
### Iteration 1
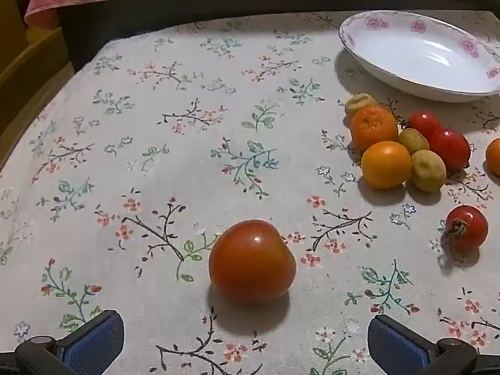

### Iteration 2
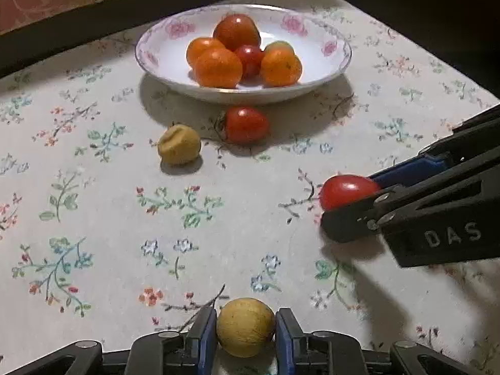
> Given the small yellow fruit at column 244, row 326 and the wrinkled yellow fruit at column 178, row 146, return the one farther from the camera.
the wrinkled yellow fruit
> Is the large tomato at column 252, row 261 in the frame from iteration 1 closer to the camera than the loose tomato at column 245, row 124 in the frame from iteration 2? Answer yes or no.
yes
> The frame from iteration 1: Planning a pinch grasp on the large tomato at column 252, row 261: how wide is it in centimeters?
4 centimetres
